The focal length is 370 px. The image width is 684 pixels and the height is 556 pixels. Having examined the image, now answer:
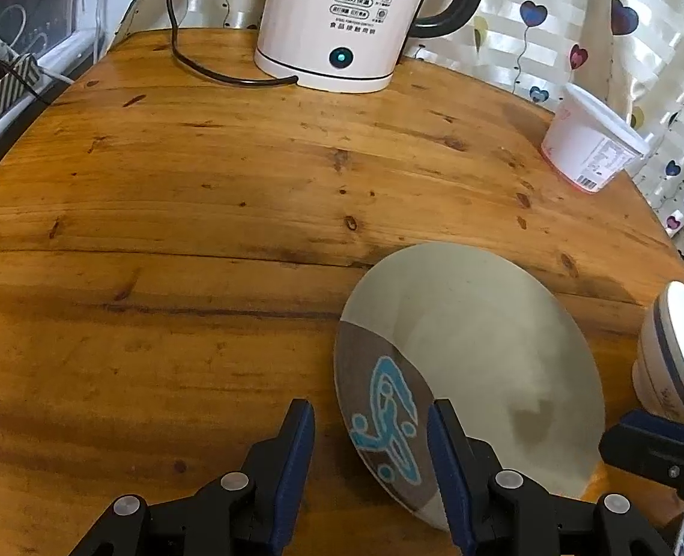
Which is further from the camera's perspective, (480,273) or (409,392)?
(480,273)

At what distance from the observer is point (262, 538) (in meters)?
0.062

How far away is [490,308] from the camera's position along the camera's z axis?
0.601 feet

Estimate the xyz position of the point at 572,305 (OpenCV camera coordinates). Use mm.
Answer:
(161, 16, 223)

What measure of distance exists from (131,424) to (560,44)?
697 mm

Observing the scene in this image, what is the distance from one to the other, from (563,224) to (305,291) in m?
0.244

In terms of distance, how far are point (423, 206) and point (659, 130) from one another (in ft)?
2.115

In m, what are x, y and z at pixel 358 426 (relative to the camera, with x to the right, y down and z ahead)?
(0.006, 0.054, 0.126)

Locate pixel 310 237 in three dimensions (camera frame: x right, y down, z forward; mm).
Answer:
(-17, -22, 199)

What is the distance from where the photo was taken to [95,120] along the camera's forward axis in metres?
0.225

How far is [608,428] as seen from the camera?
0.558 feet

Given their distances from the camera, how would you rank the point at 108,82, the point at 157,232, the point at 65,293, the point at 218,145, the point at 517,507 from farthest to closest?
1. the point at 108,82
2. the point at 218,145
3. the point at 157,232
4. the point at 65,293
5. the point at 517,507

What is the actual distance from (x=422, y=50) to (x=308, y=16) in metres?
0.242

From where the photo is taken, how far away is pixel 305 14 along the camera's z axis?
10.02 inches

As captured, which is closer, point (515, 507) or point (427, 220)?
point (515, 507)

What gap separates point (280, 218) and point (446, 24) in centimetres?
29.8

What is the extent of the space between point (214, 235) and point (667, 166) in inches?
40.34

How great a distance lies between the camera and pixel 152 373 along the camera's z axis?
137 millimetres

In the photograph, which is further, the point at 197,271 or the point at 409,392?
the point at 197,271

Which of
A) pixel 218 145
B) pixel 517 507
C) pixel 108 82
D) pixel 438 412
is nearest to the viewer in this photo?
pixel 517 507

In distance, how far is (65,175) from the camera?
7.38 inches

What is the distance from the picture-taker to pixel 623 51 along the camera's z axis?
356 mm

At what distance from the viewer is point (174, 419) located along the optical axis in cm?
12.9
